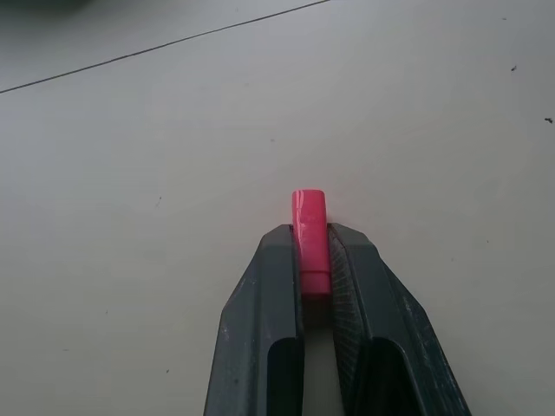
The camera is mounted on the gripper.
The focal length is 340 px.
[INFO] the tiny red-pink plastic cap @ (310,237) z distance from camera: 0.09 m.
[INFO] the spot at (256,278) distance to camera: 0.07 m.
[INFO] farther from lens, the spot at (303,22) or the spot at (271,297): The spot at (303,22).
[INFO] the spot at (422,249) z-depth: 0.10 m.
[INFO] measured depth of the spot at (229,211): 0.11 m.
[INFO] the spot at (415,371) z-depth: 0.06 m.
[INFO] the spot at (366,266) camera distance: 0.07 m.
